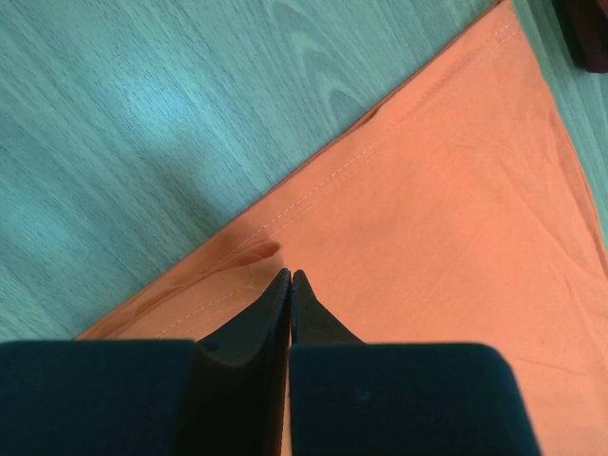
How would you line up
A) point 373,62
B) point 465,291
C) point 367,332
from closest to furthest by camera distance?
point 373,62 < point 367,332 < point 465,291

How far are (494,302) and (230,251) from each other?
0.173 meters

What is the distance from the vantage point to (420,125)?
7.75 inches

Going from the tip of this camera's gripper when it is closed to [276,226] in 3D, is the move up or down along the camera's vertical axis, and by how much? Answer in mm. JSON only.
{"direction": "up", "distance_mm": 22}

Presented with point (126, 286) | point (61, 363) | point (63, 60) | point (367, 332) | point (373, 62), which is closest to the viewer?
point (61, 363)

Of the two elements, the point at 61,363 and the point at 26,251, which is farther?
the point at 26,251

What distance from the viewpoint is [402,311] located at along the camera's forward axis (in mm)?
212

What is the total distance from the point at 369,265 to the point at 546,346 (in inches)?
6.50

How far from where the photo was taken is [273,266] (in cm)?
18.1

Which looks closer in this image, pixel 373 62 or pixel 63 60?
pixel 63 60

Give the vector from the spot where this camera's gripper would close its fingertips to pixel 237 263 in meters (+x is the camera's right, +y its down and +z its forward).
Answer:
(-0.026, -0.004, 0.025)

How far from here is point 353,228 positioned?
0.193 meters

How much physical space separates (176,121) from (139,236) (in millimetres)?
51

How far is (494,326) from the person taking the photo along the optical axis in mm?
241

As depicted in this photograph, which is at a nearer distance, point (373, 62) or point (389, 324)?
point (373, 62)

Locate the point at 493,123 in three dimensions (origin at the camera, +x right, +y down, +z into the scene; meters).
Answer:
(0.108, -0.063, 0.213)

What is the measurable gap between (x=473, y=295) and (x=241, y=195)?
6.17 inches

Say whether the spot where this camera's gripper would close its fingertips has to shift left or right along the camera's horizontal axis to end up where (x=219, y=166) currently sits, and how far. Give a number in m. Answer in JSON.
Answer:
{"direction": "left", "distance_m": 0.032}

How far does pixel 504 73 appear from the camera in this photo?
21.0cm

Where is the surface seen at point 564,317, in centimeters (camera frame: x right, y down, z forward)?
(18.6, 6.2, 26.5)

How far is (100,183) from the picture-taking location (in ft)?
0.493

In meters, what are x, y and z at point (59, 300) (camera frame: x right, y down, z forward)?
(-0.102, 0.028, 0.152)

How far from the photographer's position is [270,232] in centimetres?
17.8

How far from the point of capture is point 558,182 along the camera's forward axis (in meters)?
0.239

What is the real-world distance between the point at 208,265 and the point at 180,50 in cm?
9.2

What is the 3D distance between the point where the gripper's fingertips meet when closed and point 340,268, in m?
0.051

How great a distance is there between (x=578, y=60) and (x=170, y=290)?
27.3 cm
